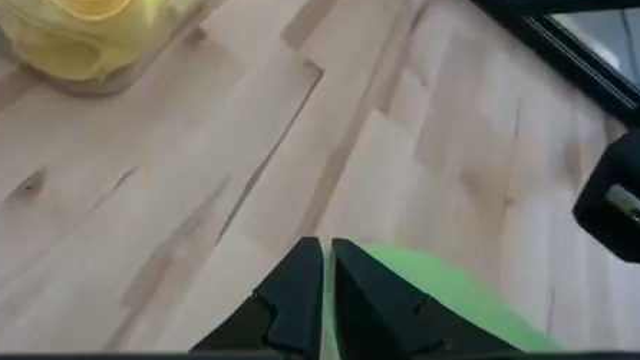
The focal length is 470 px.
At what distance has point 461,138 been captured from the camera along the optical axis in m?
0.388

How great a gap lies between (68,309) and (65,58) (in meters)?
0.119

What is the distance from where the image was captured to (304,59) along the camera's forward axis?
0.332m

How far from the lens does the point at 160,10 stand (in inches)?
8.46

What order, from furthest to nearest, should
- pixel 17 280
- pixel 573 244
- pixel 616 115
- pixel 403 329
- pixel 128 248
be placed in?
pixel 616 115, pixel 573 244, pixel 128 248, pixel 17 280, pixel 403 329

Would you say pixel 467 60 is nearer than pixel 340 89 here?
No

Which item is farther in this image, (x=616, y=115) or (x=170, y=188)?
(x=616, y=115)

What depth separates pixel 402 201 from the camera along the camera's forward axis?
0.313 metres

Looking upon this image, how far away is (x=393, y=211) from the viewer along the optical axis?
0.304 meters

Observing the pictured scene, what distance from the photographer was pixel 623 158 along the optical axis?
191 mm

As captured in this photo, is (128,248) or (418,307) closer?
(418,307)

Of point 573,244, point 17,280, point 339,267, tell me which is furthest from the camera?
point 573,244

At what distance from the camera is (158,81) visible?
0.836 feet

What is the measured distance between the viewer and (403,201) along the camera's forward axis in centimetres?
31.4

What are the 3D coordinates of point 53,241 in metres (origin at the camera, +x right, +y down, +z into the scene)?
(-0.112, 0.026, 0.186)

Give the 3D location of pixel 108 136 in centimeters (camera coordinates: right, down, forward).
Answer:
(-10.5, -2.1, 22.2)

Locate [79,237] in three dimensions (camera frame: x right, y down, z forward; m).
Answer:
(-0.104, 0.025, 0.193)

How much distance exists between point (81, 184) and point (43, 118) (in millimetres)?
38

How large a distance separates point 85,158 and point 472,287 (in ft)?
0.799

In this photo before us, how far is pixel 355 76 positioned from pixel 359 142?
0.204 feet

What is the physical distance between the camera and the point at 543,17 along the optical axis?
55.3 centimetres

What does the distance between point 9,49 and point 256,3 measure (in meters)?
0.173

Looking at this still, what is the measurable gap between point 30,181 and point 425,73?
0.320m
